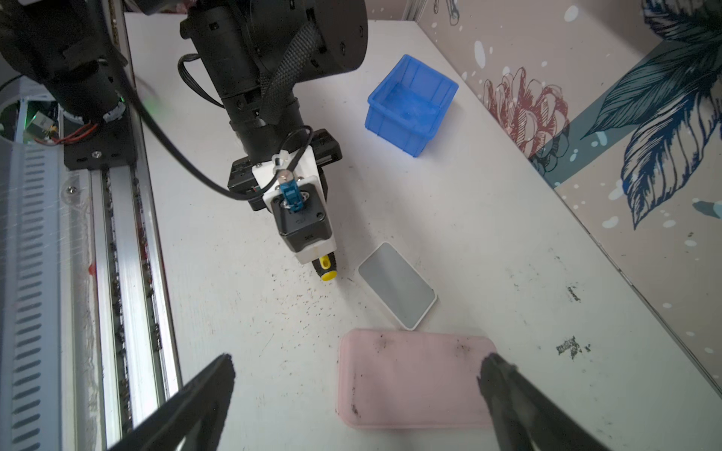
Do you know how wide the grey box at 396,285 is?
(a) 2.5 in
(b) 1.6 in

a

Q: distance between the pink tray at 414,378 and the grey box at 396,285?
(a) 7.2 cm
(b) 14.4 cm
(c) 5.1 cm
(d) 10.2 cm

d

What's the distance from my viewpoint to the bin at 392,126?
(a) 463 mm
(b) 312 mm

a

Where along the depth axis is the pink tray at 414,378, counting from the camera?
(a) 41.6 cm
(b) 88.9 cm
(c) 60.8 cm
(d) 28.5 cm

d

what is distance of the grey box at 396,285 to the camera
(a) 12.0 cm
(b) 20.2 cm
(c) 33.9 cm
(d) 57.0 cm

c

